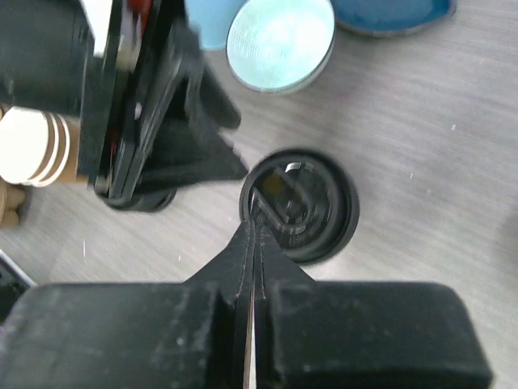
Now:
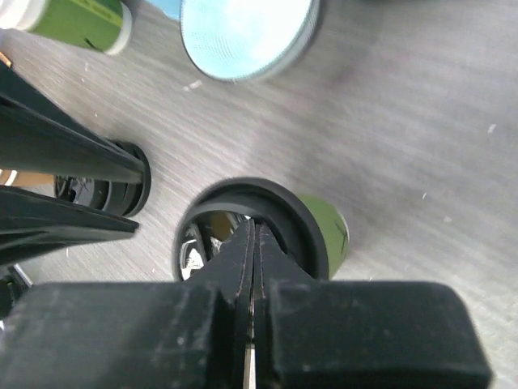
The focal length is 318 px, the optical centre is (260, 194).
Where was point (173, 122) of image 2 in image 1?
hidden
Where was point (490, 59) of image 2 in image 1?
[448, 82]
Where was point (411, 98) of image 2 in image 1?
[397, 108]
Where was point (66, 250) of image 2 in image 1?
[83, 249]
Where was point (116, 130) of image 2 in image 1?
hidden
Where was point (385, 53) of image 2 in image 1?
[377, 77]
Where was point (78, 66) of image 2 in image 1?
hidden
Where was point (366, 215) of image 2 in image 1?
[369, 193]
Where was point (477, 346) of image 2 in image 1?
on the gripper
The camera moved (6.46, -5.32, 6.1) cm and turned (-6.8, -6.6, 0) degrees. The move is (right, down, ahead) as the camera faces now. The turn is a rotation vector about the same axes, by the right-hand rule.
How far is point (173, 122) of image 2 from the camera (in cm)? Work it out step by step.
Match in image 1: hidden, so can't triangulate
Depth by eye ~ 33.2 cm
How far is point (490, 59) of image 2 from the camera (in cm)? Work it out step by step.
Match in image 1: (448, 82)
Lens distortion: small
Corrected for the turn = (448, 82) rotated by (6.8, 6.6, 0) degrees = (514, 26)
Parallax in y = 26 - 59 = -33 px
Pixels from centre = 26 - 194 = -168 px
Depth = (focal length * move down - pixels from centre * move ahead) / parallax = (318 * (-5.32) - (-168) * 6.1) / (-33) = (-1691.76 - (-1024.8)) / (-33) = -666.96 / (-33) = 20.2 cm
